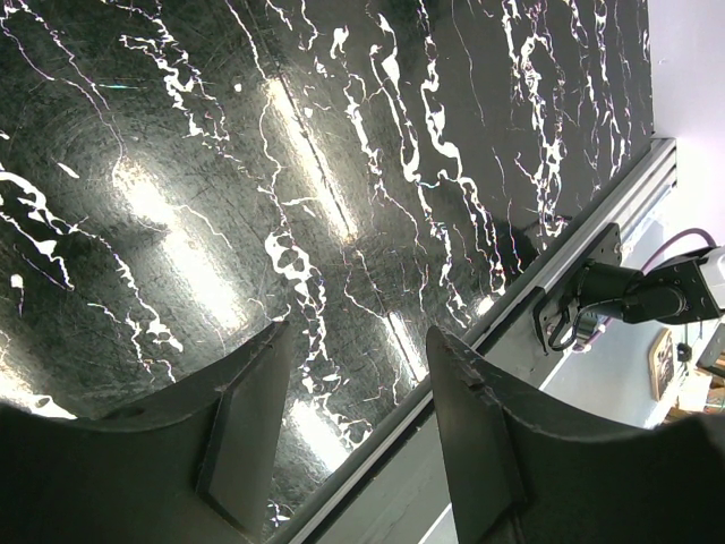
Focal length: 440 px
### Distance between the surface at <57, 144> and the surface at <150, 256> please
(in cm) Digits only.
7.0

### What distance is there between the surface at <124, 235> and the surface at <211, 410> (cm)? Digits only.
19.7

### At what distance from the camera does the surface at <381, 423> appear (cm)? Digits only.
39.1

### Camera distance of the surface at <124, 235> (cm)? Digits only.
23.7

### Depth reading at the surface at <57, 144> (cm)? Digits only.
21.2

